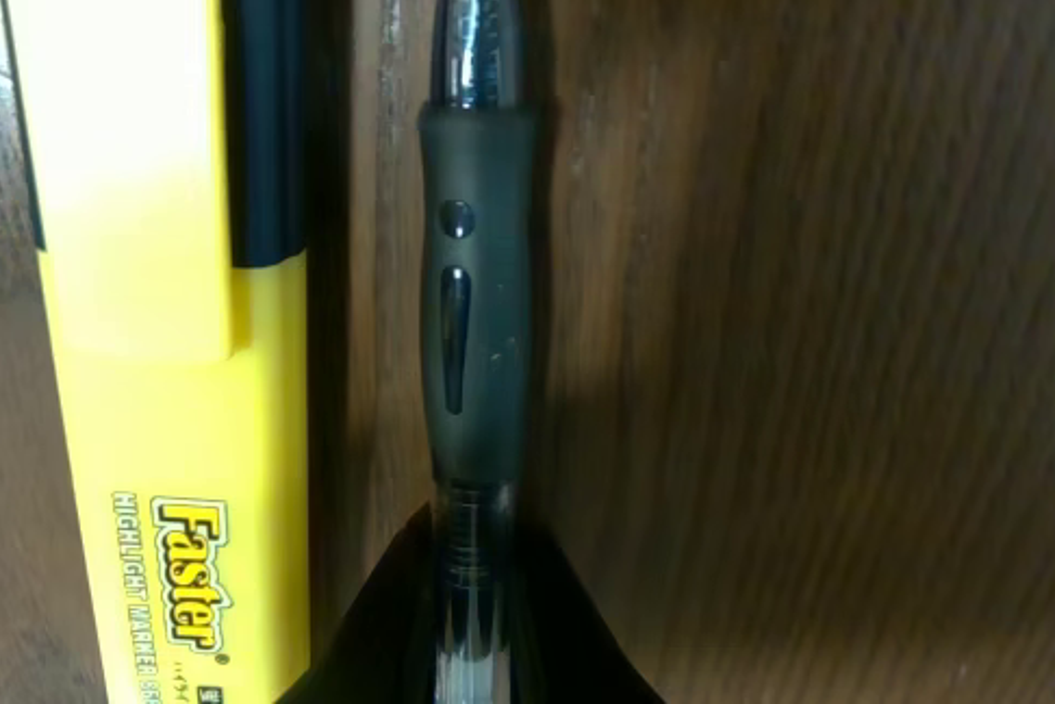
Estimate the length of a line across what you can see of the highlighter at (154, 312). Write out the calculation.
Physical size ≈ 2.2 cm
Opposite edges: (48, 313), (304, 311)
Apparent size = √((304 - 48)² + (313 - 311)²) = 256 px
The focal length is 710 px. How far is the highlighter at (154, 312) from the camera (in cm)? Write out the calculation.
Distance = focal length · physical size / apparent size = 710 · 2.2 / 256 = 6.1 cm
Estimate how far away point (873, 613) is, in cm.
10.2
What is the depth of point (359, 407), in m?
0.084
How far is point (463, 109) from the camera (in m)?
0.066
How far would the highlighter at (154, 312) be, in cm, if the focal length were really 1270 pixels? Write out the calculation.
Distance = focal length · physical size / apparent size = 1270 · 2.2 / 256 = 10.9 cm
